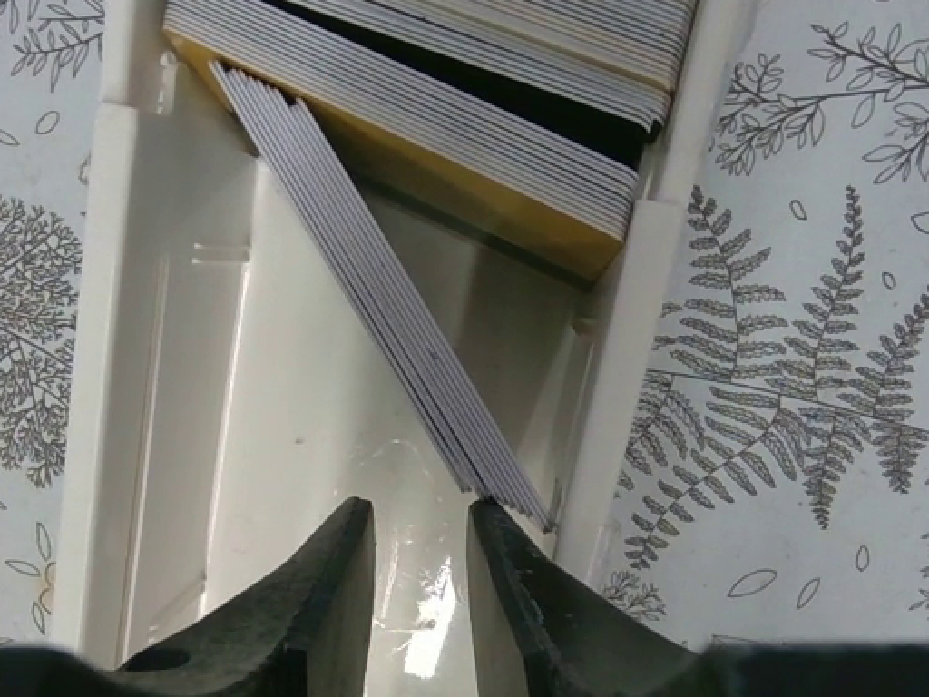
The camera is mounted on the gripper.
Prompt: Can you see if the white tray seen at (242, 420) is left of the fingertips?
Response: yes

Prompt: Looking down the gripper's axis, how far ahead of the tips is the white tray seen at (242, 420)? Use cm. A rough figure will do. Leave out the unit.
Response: 4

